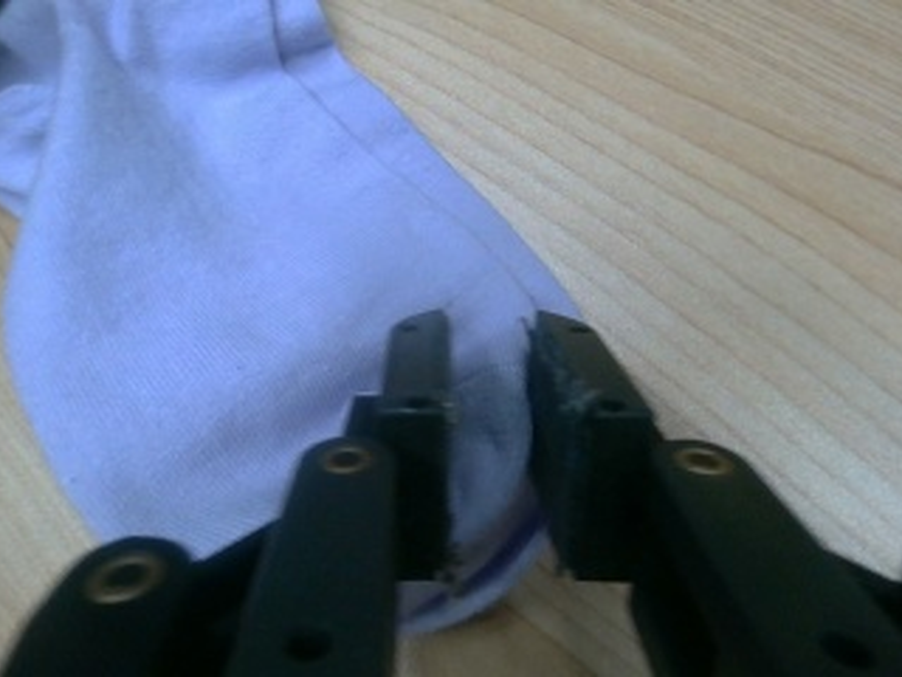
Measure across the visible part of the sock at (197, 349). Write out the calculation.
Actual size ≈ 9.5 cm
Endpoints: (57, 472), (429, 148)
Size in the image = √((429 - 57)² + (472 - 148)²) = 493 px
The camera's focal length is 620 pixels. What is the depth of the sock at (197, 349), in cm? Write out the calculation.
Depth = focal length × actual size / size in the image = 620 × 9.5 / 493 = 11.9 cm
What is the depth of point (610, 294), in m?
0.12
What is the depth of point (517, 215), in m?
0.13
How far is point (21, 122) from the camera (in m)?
0.14
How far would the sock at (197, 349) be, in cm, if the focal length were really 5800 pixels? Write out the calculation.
Depth = focal length × actual size / size in the image = 5800 × 9.5 / 493 = 111.8 cm
